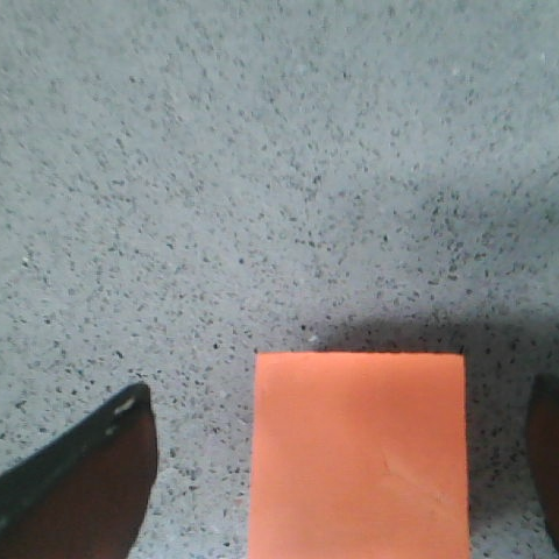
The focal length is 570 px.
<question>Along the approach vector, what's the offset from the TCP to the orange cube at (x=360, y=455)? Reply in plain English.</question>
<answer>Something like 3.0 centimeters.</answer>
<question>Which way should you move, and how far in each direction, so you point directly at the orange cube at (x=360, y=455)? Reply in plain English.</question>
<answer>Slide 0.2 centimeters to the right and 3.2 centimeters down.</answer>
